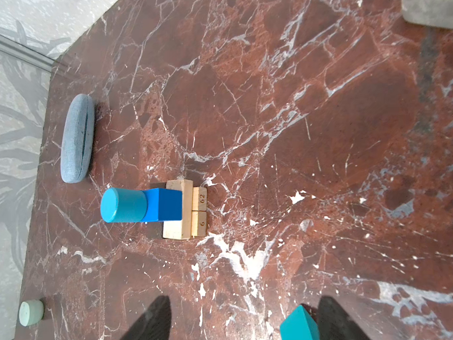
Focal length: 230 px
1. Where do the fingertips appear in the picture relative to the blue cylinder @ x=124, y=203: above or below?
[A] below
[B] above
A
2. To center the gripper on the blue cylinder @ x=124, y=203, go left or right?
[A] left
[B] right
A
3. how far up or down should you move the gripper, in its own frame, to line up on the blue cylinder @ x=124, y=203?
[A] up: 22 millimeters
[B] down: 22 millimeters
B
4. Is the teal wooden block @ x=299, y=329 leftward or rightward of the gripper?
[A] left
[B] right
B
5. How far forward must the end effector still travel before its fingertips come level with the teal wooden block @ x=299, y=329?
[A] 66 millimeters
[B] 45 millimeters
B
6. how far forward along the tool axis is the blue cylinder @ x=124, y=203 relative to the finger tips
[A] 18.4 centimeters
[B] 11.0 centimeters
B
